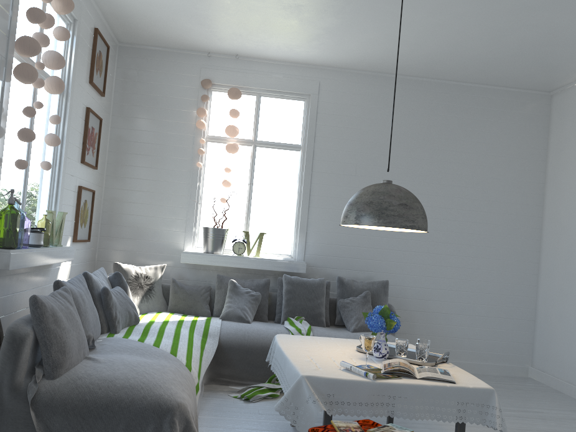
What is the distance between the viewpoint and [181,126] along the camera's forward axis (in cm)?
678

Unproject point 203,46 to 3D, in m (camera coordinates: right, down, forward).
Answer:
(-1.01, -2.02, 6.62)

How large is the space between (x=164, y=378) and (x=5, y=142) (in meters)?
2.05

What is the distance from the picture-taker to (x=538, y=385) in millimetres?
6653

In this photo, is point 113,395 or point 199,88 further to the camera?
point 199,88

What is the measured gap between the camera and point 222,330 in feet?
18.1

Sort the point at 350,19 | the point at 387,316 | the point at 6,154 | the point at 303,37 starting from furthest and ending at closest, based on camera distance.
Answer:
the point at 303,37 > the point at 350,19 > the point at 6,154 > the point at 387,316

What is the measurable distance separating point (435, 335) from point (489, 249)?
4.27 ft

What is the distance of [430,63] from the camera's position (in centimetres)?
654

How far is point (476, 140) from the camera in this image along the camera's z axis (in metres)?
7.14

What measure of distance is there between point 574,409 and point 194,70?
18.6ft

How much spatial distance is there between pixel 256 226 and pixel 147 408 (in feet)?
12.7

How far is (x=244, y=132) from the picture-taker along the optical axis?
22.7ft

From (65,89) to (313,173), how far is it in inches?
121

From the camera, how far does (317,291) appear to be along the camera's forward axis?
625 centimetres

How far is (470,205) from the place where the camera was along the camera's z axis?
23.3ft

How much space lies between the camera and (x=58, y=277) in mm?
5217

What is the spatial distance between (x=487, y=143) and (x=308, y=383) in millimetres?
5170

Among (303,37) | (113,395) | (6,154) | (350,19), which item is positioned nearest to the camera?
(113,395)

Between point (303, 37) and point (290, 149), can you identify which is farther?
point (290, 149)

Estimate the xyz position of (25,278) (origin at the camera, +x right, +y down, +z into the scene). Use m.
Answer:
(-2.10, 0.50, 4.39)

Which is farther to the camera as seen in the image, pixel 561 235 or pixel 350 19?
pixel 561 235

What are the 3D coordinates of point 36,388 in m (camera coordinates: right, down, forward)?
(-1.44, 0.98, 3.12)
